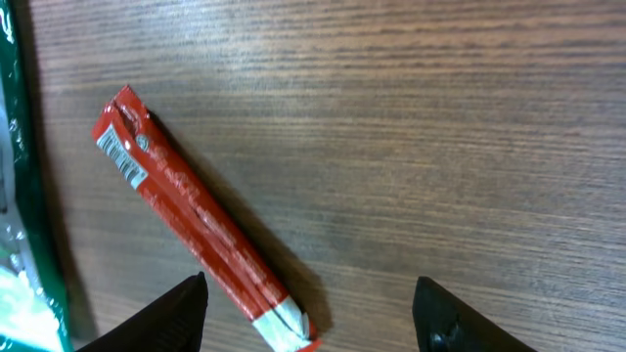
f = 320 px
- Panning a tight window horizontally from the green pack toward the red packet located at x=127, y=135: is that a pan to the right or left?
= right
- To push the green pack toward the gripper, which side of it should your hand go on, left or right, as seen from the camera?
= left
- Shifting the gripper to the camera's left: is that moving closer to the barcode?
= yes
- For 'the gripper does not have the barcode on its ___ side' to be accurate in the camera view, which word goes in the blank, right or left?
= right
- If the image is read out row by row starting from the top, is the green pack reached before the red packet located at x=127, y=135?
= no
